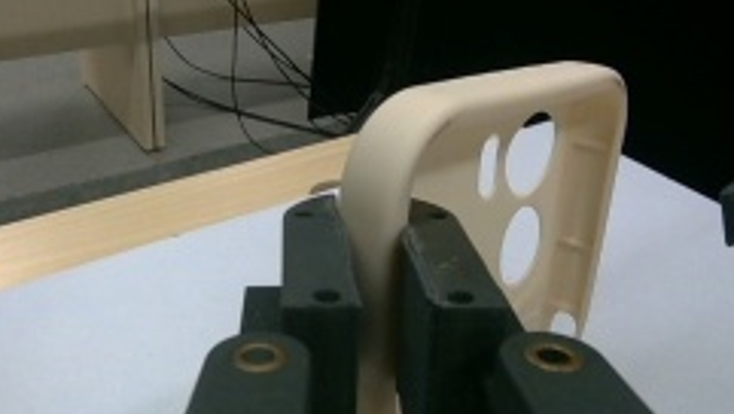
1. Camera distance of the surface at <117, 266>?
Approximately 409 mm
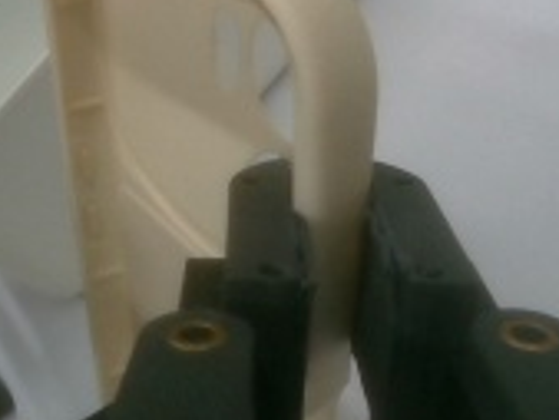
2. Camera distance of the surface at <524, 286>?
Approximately 224 mm
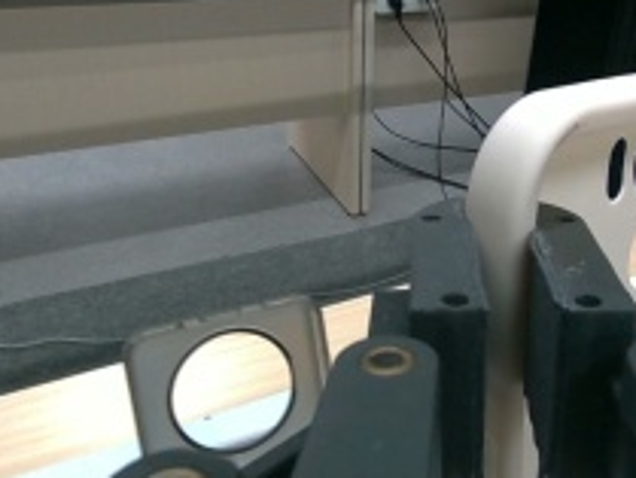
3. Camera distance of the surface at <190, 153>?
Approximately 2351 mm
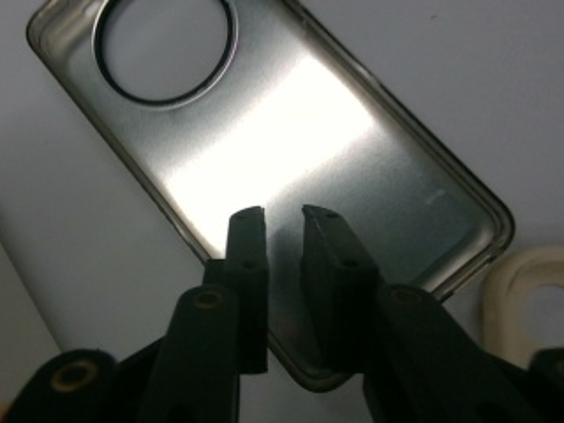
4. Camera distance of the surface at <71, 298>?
Approximately 132 mm
